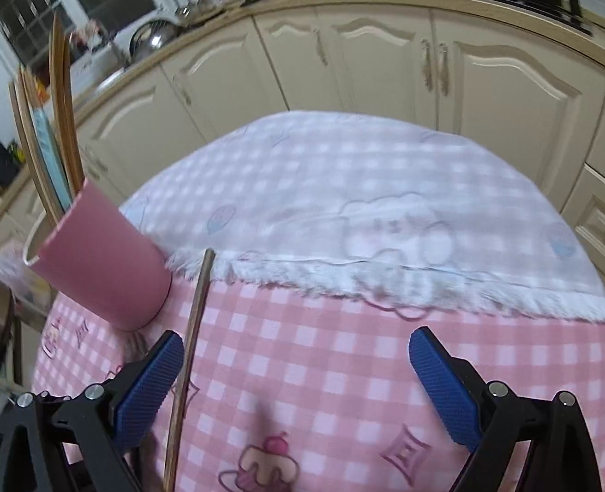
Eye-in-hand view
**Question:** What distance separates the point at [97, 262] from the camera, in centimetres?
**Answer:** 15.3 centimetres

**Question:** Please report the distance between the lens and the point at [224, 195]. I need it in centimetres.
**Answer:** 25.9 centimetres

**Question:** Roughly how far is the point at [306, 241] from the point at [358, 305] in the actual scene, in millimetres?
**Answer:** 60 millimetres

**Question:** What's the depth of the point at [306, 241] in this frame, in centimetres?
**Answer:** 20.1 centimetres

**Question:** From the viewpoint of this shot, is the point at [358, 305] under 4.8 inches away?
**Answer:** nope

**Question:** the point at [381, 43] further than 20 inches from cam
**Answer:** yep

